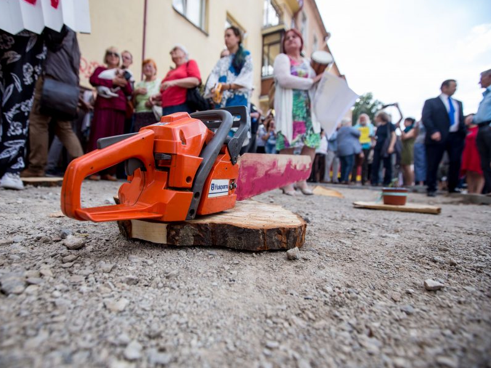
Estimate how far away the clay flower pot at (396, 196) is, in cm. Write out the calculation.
Edge pixels: (381, 196), (407, 196)
Actual span ≈ 26.3 cm
Apparent span = 407 - 381 = 26 px
Focal length ≈ 260 px
Distance = focal length · actual span / apparent span = 260 · 26.3 / 26 = 263.0 cm
